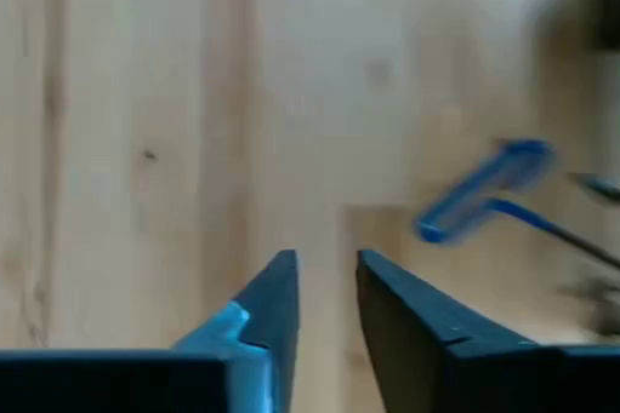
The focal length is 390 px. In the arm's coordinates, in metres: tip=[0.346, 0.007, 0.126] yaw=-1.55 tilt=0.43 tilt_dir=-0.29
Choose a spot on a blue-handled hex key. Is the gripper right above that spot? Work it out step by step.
Blue-handled hex key: at (484, 191)
Spot straight below the gripper: (279, 241)
Error right in the picture ≈ 0.142 m
Error up in the picture ≈ 0.032 m
Picture right, in the arm's axes = (cos(yaw), sin(yaw)) = (cos(-1.55), sin(-1.55)) = (0.021, -1.000)
Picture up, in the arm's axes = (-sin(yaw), cos(yaw)) = (1.000, 0.021)
Move = error right · picture right + error up · picture up = 0.142 · (0.021, -1.000) + 0.032 · (1.000, 0.021) = (0.035, -0.141) m
Goal = tip + move = (0.346, 0.007) + (0.035, -0.141) = (0.381, -0.134) m
Length of the move = √(0.035² + (-0.141)²) = 0.145 m
Lined up (within 0.02 m)? 0.145 ≥ 0.02, so no
